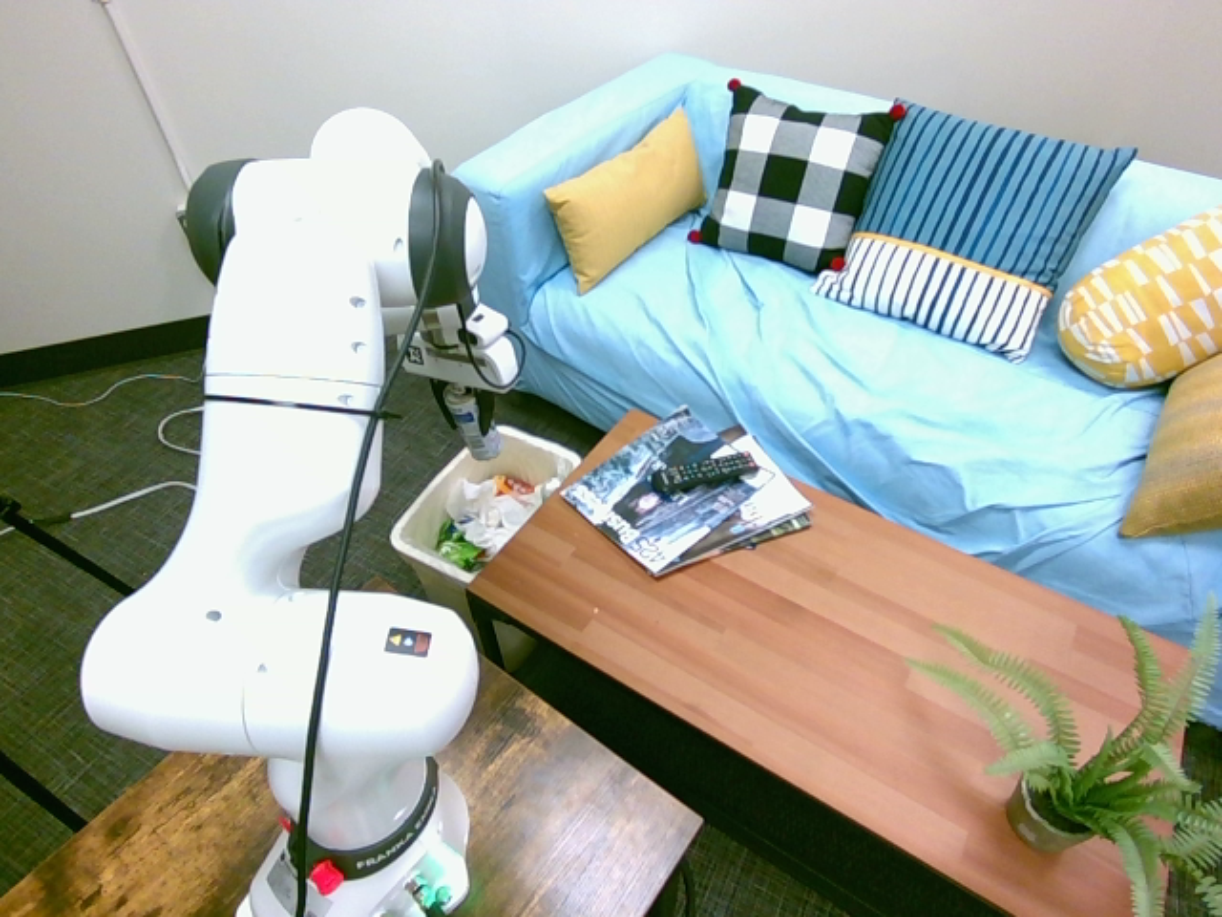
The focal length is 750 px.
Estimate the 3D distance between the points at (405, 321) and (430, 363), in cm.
19.5
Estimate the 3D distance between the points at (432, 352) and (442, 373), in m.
0.035
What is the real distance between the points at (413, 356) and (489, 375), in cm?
14.1
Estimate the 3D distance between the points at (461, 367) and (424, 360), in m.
0.068
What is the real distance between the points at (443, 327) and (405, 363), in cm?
22.0
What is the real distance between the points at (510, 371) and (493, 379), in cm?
2.7
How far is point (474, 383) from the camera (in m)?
1.112
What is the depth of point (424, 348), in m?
1.124
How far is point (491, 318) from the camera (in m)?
1.073
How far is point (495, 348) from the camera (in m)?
1.064
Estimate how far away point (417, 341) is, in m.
1.118
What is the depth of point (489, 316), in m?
1.075
